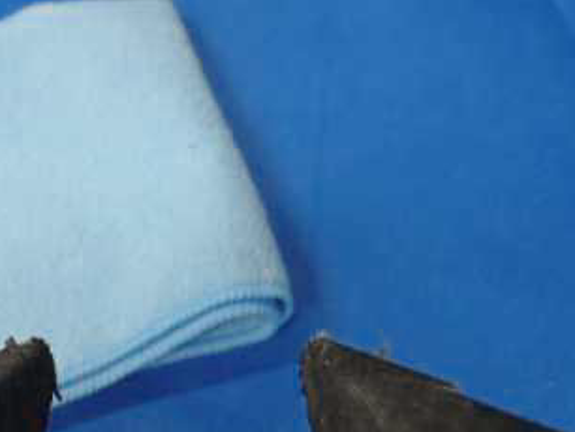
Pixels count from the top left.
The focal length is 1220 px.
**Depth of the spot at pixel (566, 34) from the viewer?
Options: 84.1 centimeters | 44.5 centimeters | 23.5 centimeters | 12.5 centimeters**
44.5 centimeters

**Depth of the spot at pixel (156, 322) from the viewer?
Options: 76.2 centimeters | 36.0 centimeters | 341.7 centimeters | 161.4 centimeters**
36.0 centimeters

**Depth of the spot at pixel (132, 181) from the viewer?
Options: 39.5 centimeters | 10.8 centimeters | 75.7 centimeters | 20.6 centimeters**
39.5 centimeters

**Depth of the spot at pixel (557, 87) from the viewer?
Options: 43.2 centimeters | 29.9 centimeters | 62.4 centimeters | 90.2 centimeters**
43.2 centimeters

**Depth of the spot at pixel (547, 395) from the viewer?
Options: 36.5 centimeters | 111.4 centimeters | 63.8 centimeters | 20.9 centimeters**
36.5 centimeters

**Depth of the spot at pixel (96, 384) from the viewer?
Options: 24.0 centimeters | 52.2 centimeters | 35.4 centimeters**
35.4 centimeters

